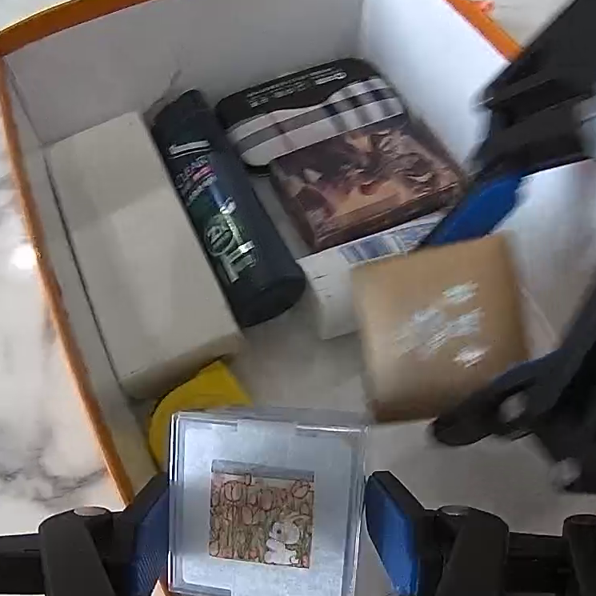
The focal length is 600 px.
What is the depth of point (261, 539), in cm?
12.9
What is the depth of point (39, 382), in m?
0.285
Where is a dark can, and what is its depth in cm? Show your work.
Pixel: (229, 211)
Endpoints: (191, 223), (256, 192)
Size in the image = √((256 − 191)² + (223 − 192)²) = 72 px
True size ≈ 3.5 cm
Distance = focal length × true size / size in the image = 600 × 3.5 / 72 = 29.2 cm
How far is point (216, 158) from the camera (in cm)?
29.0
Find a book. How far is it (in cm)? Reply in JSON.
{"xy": [365, 179], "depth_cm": 29.7}
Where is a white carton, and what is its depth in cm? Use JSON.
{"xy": [137, 259], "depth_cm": 27.5}
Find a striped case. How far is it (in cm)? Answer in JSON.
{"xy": [317, 103], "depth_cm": 31.6}
